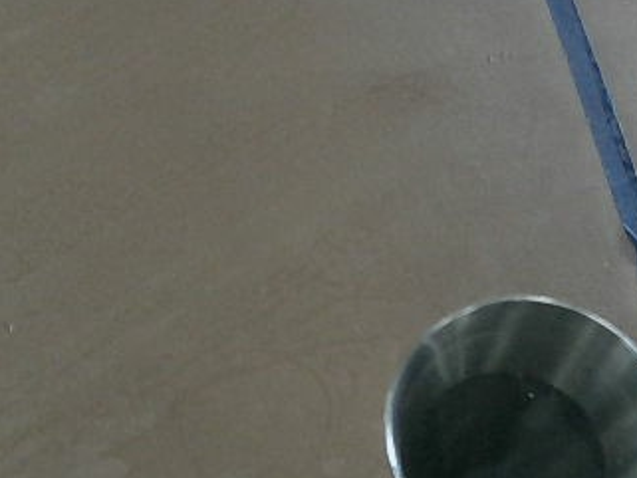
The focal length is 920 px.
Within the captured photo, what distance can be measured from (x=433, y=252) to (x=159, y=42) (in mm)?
119

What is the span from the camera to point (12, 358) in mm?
268

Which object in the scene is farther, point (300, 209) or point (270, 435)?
point (300, 209)

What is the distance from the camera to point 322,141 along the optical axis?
30.4 cm

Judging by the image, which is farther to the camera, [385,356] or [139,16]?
[139,16]

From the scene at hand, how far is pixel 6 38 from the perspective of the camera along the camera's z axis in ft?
1.051

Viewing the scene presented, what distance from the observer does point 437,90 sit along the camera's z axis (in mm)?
316

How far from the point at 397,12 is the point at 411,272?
0.339 ft

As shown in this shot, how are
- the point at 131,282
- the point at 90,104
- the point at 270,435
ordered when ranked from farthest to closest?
the point at 90,104
the point at 131,282
the point at 270,435

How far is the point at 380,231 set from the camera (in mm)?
289

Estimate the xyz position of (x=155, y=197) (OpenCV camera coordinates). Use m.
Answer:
(-0.050, -0.013, 0.293)

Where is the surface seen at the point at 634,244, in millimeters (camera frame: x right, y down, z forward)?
(101, 2, 289)

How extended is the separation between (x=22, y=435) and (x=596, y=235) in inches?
7.11

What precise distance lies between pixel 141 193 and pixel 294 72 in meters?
0.067

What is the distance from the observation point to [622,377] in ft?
0.539

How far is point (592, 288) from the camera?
0.922 feet

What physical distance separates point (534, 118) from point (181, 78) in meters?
0.119

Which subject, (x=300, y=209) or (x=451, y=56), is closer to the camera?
(x=300, y=209)

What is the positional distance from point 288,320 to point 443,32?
4.84 inches

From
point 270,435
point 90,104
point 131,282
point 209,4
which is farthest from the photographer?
point 209,4

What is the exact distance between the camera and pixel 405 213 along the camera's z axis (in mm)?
292

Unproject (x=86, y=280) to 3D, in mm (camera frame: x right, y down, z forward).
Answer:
(-68, 12, 279)

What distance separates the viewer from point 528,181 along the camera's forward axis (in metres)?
0.299
